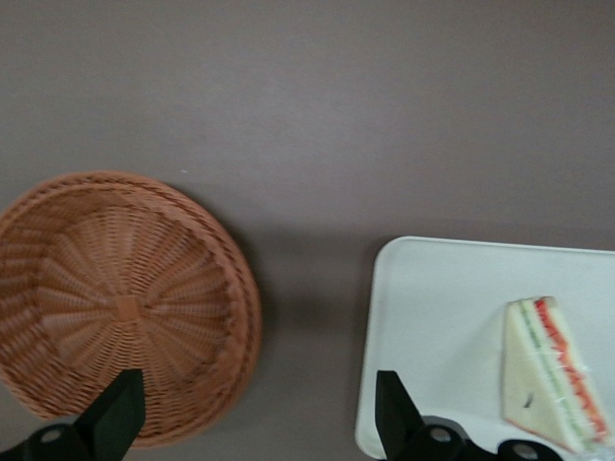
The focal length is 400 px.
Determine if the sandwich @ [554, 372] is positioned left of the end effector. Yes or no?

no

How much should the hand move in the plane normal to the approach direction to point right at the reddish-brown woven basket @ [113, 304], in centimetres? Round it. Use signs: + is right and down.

-18, 5

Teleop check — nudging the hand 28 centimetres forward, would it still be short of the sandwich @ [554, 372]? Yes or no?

no

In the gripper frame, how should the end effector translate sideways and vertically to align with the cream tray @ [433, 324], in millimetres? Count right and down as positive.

170, 76

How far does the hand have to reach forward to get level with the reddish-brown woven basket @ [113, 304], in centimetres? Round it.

27

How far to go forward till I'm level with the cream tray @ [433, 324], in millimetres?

262

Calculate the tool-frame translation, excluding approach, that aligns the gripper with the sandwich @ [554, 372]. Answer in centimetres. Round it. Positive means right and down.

27, 10

